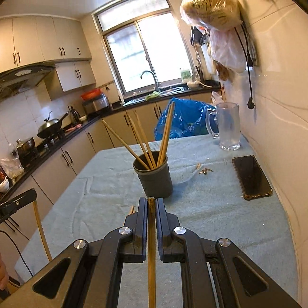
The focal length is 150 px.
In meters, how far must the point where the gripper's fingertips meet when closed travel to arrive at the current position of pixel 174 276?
0.174

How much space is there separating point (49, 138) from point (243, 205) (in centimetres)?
163.5

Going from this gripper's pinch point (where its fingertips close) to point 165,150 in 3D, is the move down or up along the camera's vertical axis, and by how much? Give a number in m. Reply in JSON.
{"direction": "up", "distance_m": 0.053}

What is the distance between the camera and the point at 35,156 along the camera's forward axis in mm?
1007

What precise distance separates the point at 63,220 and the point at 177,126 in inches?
29.87

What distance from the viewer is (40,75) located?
3.294 ft

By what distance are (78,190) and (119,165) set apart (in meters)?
0.190

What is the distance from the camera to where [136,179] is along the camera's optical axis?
457 mm

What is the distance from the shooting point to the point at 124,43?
1736 millimetres

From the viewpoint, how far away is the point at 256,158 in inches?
14.19

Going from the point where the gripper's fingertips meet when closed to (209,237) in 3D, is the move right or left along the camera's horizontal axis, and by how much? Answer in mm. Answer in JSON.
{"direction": "right", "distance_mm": 111}

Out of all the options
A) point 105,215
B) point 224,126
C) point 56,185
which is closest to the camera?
point 105,215

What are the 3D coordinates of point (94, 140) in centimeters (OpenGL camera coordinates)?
(-68.0, 16.1, -157.5)

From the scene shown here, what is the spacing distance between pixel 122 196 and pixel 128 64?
2.166 metres

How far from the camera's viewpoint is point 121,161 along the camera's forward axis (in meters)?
0.582

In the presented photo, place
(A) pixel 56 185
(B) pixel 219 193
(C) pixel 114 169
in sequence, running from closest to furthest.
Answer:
1. (B) pixel 219 193
2. (C) pixel 114 169
3. (A) pixel 56 185

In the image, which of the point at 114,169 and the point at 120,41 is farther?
the point at 120,41

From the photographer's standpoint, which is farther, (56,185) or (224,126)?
(56,185)

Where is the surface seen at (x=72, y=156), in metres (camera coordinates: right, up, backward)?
(-0.777, -0.018, -1.238)

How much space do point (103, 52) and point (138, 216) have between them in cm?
241.6

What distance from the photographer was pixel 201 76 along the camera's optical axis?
1.620 m

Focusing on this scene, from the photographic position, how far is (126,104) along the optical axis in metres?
1.641

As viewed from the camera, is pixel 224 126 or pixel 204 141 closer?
pixel 224 126

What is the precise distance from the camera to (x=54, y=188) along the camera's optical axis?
3.251 feet

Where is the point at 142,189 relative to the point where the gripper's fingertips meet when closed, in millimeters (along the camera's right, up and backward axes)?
(-31, -57, -280)

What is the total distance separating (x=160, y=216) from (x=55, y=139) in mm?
1561

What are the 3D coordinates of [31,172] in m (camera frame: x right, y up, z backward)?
(-0.924, -0.120, -0.800)
